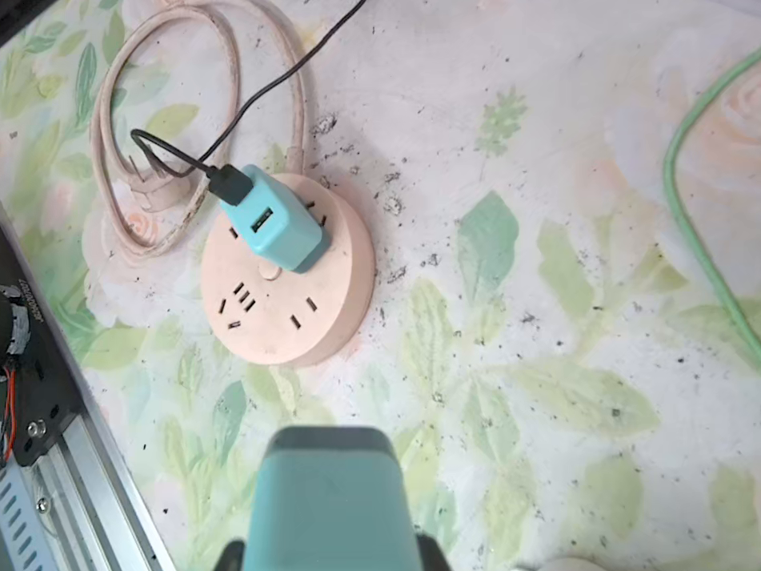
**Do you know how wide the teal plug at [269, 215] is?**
31 millimetres.

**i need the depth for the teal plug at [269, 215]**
253 millimetres.

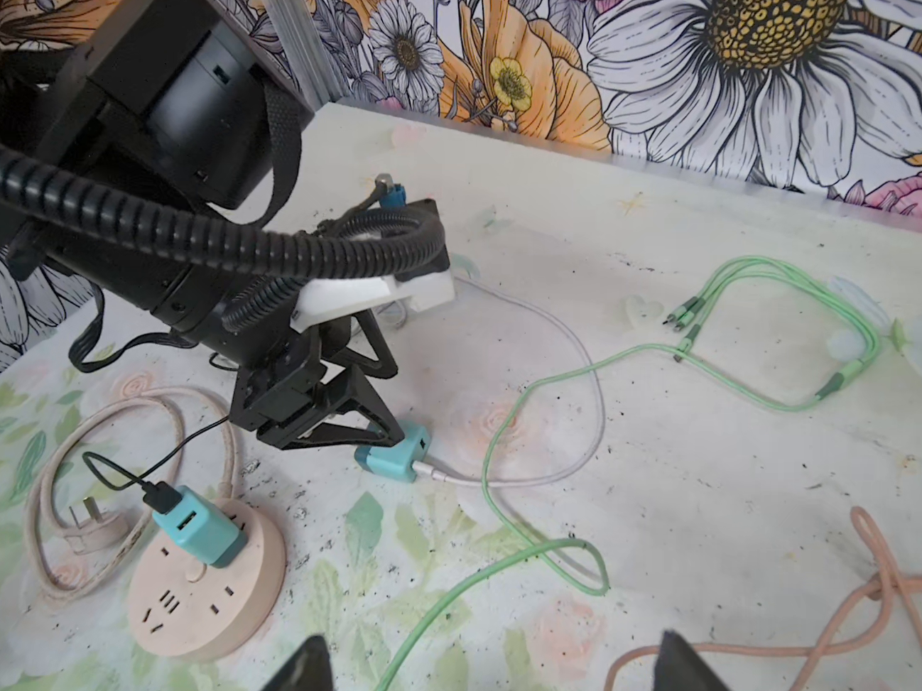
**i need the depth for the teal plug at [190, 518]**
306 millimetres.

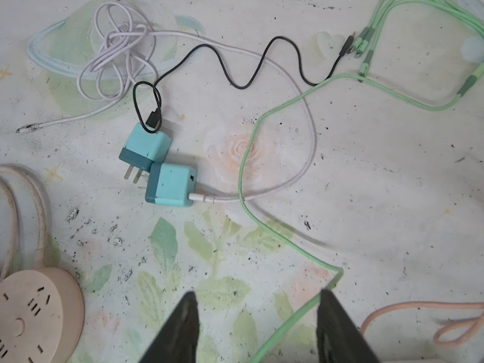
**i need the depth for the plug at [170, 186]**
298 millimetres.

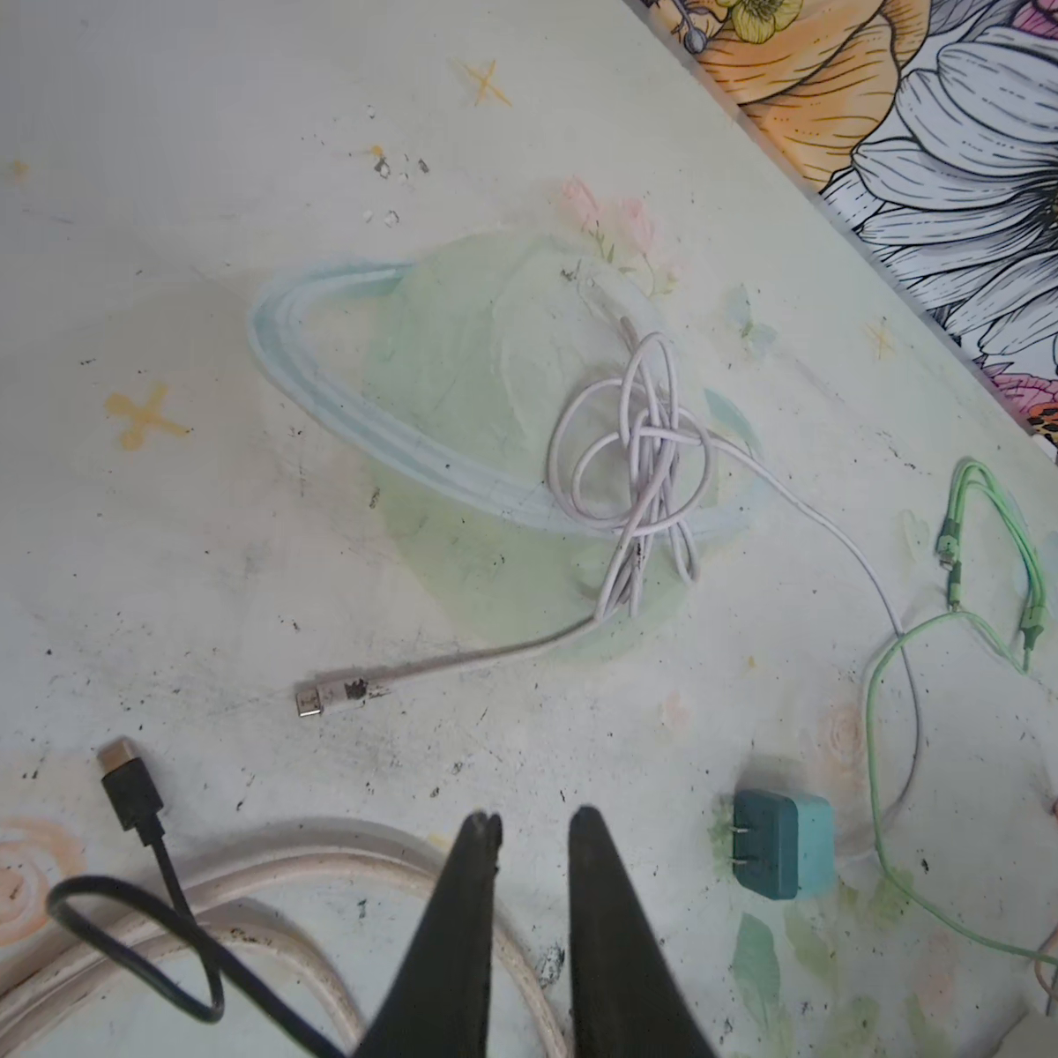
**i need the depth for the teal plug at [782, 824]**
277 millimetres.

